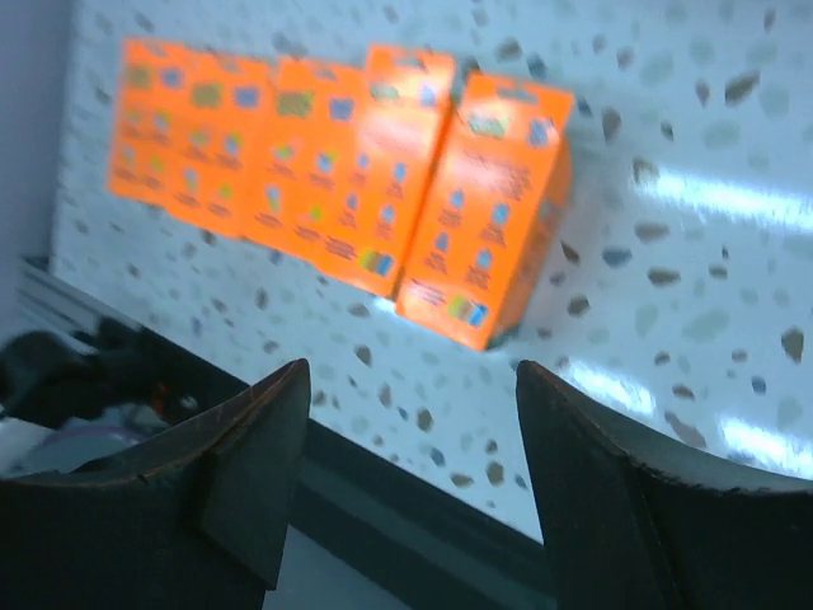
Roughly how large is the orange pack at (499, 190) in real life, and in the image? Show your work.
Physical size ~ 17.0 cm
Edges: (452, 337), (534, 84)
Size in pixels = sqrt((534 - 452)**2 + (337 - 84)**2) = 266 px
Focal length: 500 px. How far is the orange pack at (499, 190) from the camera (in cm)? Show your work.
Depth = focal length * physical size / size in pixels = 500 * 17.0 / 266 = 32.0 cm
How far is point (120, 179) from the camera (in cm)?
56.4
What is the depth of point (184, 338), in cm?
58.5
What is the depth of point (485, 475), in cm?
40.7
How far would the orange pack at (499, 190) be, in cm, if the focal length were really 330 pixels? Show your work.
Depth = focal length * physical size / size in pixels = 330 * 17.0 / 266 = 21.1 cm
